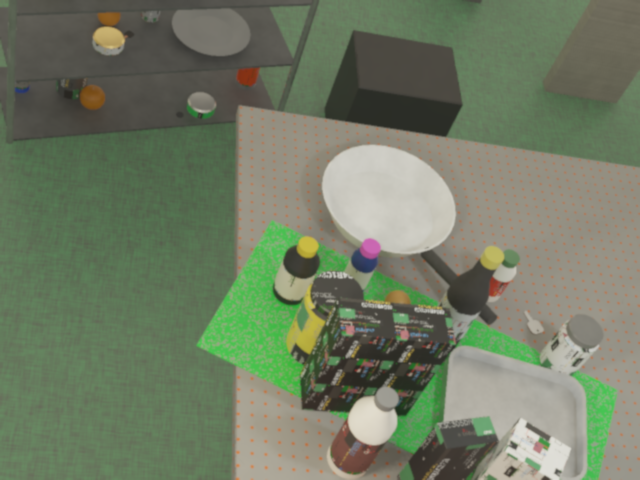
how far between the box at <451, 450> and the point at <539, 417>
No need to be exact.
1 ft
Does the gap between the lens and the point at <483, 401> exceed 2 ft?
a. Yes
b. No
a
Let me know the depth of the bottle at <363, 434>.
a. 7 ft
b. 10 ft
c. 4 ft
c
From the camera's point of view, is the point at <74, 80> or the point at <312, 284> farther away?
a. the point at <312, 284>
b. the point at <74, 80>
b
